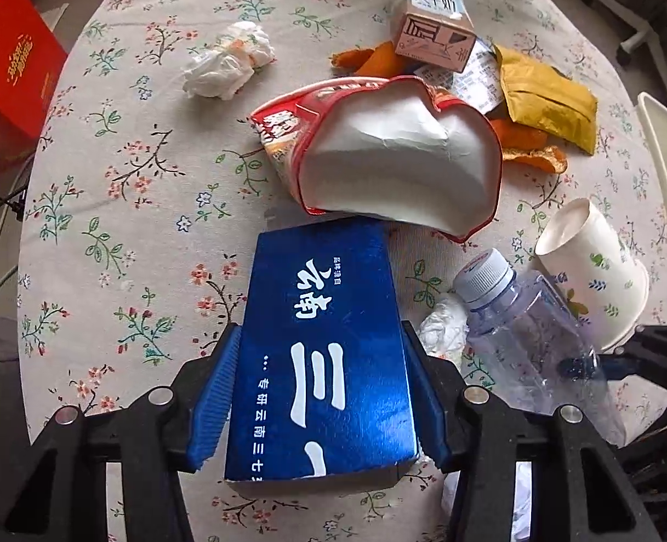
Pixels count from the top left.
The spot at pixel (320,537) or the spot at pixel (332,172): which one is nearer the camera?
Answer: the spot at pixel (332,172)
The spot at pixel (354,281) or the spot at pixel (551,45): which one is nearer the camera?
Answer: the spot at pixel (354,281)
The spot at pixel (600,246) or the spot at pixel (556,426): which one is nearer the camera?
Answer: the spot at pixel (556,426)
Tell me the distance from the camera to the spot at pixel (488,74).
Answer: ~201 millimetres
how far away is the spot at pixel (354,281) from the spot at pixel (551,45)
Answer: ~351 millimetres
